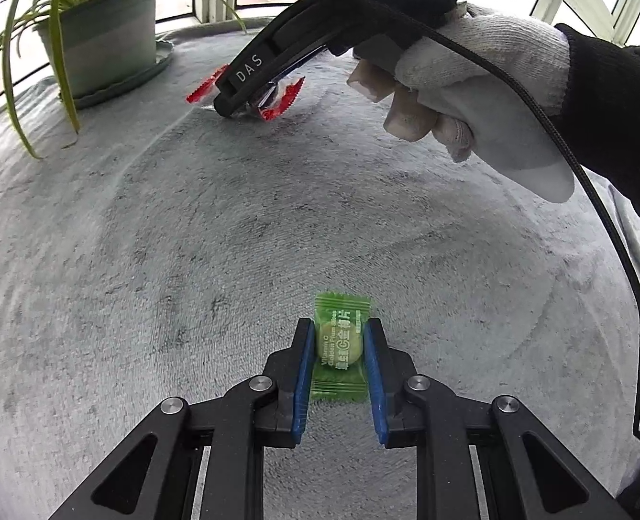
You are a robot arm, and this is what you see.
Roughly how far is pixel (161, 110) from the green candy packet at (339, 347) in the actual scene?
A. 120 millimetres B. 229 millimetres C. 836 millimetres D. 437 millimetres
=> B
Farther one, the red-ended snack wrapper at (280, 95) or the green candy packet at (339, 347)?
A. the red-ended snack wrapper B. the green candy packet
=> A
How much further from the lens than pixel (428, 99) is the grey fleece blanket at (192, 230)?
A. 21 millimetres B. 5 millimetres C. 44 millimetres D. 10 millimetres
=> A
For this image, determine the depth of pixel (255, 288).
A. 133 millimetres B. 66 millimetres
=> A
